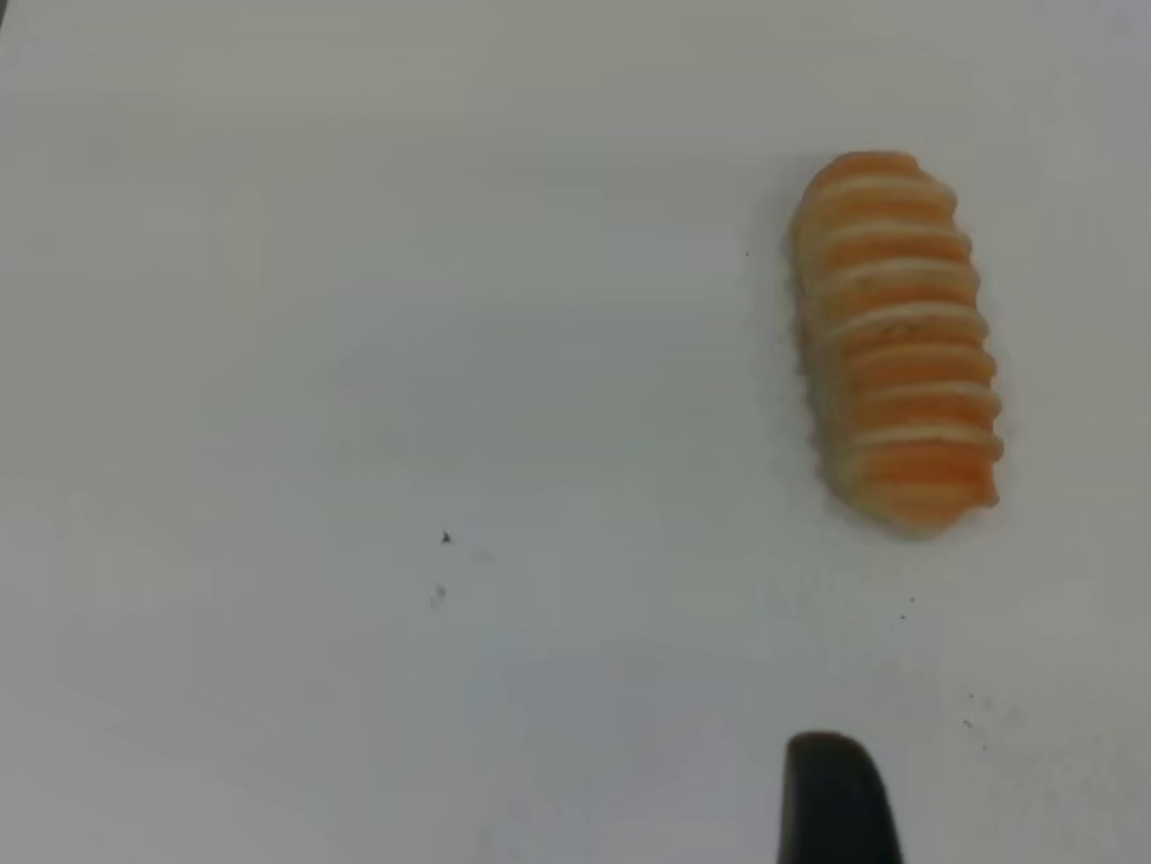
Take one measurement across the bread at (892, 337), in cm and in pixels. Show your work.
True size ≈ 14.9 cm
Edge pixels: (855, 152), (933, 534)
Size in the image = √((933 − 855)² + (534 − 152)²) = 390 px
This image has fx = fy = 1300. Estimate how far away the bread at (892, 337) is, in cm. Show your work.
Depth = focal length × true size / size in the image = 1300 × 14.9 / 390 = 49.7 cm
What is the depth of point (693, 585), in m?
0.465
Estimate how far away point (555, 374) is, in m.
0.493
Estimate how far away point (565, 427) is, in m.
0.485
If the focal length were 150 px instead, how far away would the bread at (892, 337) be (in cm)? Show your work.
Depth = focal length × true size / size in the image = 150 × 14.9 / 390 = 5.7 cm
